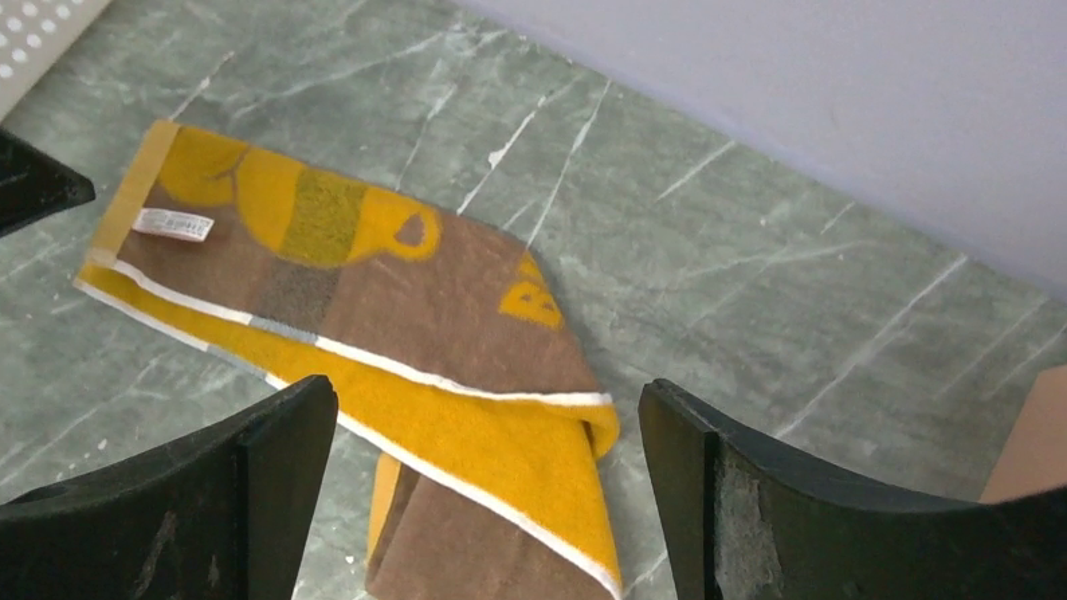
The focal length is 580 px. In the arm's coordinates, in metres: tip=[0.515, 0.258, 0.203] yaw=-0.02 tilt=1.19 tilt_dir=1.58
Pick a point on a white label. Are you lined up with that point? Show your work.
White label: pixel (176, 224)
Where the gripper would land if lowered straight down: (524, 452)
Error right in the picture ≈ -0.231 m
Error up in the picture ≈ 0.148 m
Picture right, in the arm's axes = (cos(yaw), sin(yaw)) = (cos(-0.02), sin(-0.02)) = (1.000, -0.020)
Picture up, in the arm's axes = (-sin(yaw), cos(yaw)) = (0.020, 1.000)
Move = error right * picture right + error up * picture up = -0.231 * (1.000, -0.020) + 0.148 * (0.020, 1.000) = (-0.228, 0.153) m
New position = tip + move = (0.515, 0.258) + (-0.228, 0.153) = (0.287, 0.411) m
Distance to move = sqrt((-0.228)^2 + 0.153^2) = 0.275 m
Lined up (within 0.02 m)? 0.275 >= 0.02, so no
